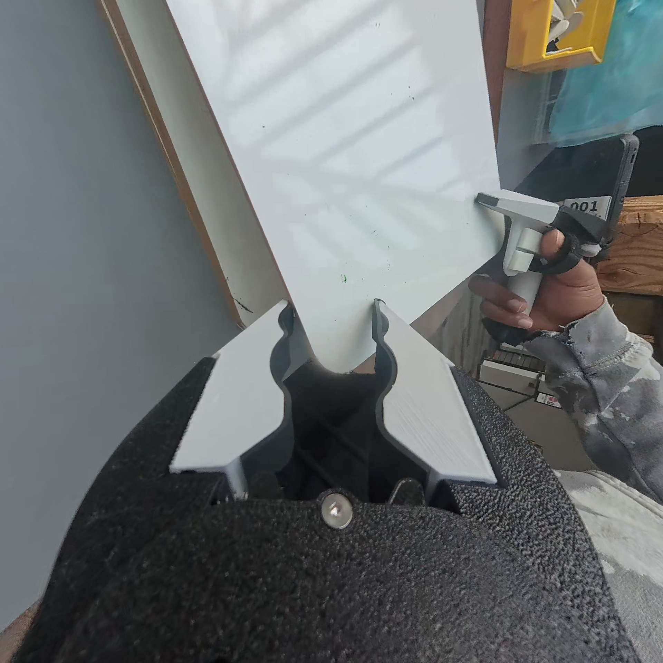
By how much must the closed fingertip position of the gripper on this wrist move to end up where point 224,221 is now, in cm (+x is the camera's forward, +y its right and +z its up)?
(0.8, -6.1, 4.9)

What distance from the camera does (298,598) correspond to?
4.1 cm

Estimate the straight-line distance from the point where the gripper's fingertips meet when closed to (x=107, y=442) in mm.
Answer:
148

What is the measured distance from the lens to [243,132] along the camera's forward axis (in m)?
0.106

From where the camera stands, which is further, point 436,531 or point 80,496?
point 80,496

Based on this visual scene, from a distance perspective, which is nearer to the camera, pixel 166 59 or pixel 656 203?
pixel 166 59

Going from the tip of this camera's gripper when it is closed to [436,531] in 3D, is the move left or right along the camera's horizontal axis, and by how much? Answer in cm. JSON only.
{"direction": "right", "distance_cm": 1.8}

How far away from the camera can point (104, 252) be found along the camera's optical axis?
139 millimetres

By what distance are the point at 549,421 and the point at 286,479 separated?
4.719 meters

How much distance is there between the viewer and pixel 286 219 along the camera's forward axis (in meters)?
0.119

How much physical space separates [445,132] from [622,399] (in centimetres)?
28.9

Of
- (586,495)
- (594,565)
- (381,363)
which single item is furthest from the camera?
(586,495)

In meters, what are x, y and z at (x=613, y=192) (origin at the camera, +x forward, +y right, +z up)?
(0.258, 0.261, 0.129)

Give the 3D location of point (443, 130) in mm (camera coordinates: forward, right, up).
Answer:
(182, 73, 132)

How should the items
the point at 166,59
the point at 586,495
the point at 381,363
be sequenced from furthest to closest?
the point at 586,495, the point at 166,59, the point at 381,363

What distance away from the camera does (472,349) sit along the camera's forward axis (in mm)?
4157

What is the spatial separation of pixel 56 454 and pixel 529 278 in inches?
14.69

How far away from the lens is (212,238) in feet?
0.515

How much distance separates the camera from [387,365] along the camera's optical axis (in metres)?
0.098

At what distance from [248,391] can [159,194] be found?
5.28 inches

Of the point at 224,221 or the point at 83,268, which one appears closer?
the point at 83,268

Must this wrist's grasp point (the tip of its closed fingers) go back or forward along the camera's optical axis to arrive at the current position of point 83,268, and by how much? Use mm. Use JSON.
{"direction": "back", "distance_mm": 19}

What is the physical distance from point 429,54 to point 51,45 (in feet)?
0.610

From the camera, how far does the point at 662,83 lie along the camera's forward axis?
0.436 meters

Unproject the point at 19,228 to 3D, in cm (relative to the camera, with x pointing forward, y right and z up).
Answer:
(11.6, -13.0, 4.3)

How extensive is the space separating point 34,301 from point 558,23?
725 mm

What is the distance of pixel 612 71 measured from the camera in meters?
0.515
